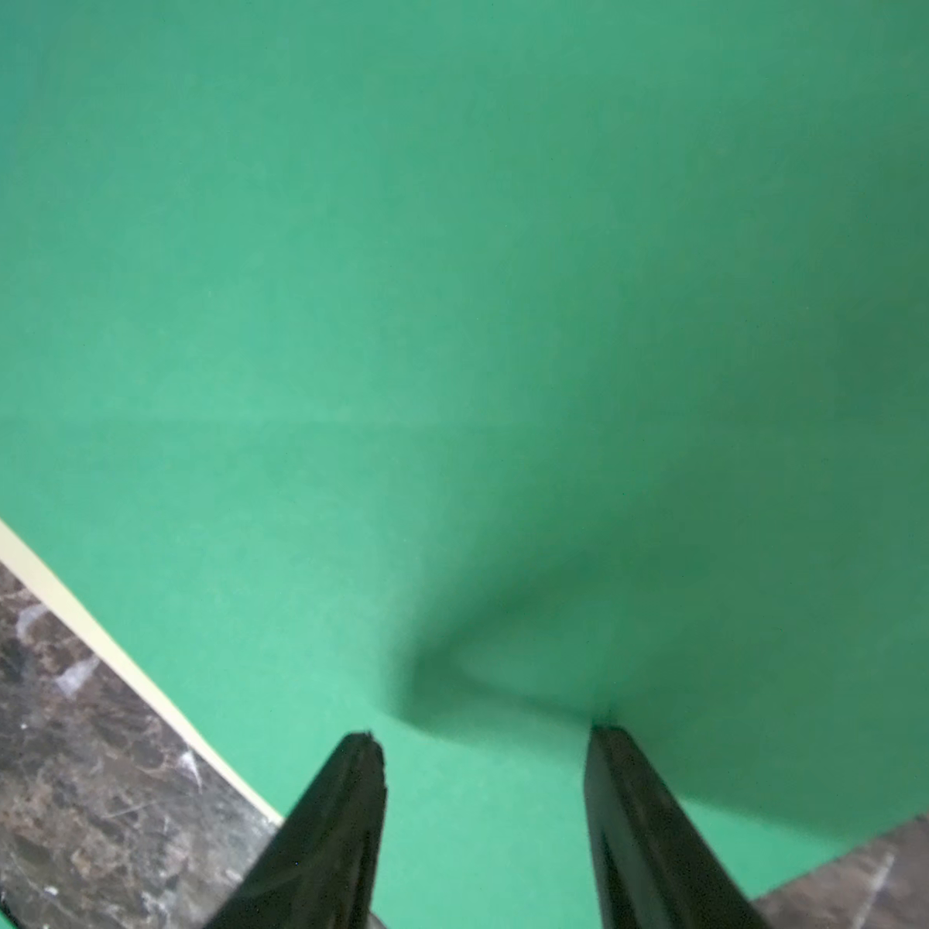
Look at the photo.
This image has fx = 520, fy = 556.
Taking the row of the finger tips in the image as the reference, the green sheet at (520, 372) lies above it.
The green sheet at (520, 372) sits 7 cm from the gripper's fingertips.
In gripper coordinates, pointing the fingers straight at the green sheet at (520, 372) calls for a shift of 1 cm to the right and 6 cm up.
